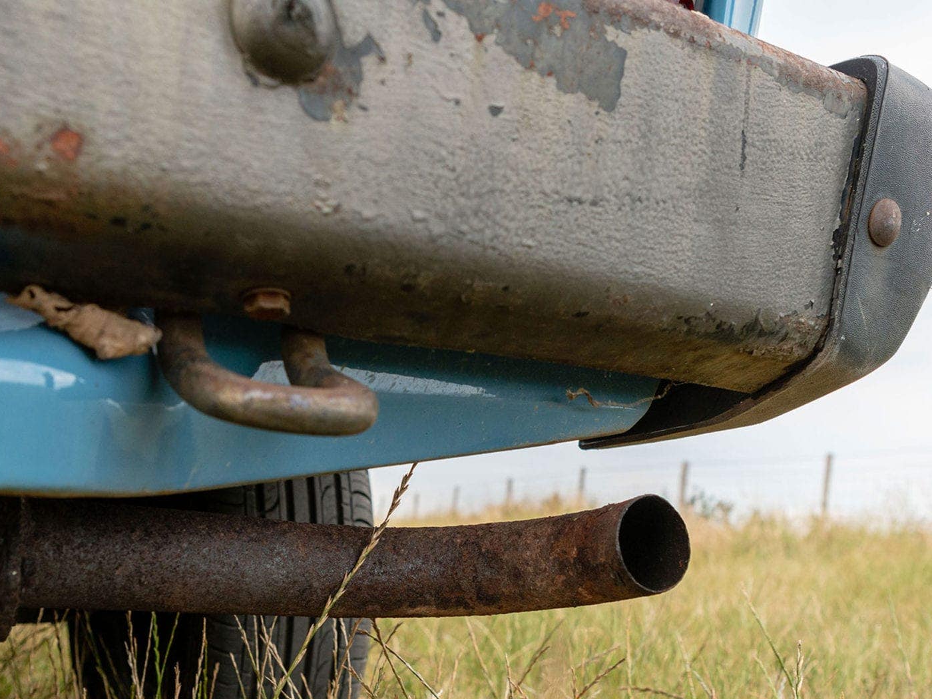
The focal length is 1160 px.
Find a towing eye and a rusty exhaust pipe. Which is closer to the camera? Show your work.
Towing eye: pixel (267, 399), depth ≈ 38.6 cm
Rusty exhaust pipe: pixel (325, 556), depth ≈ 52.4 cm
Compare the depths: 38.6 < 52.4
Answer: towing eye
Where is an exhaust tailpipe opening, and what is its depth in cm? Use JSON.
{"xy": [654, 543], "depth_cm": 52.1}
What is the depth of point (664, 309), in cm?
47.0
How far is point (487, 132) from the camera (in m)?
0.416
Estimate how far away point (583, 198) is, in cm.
43.7
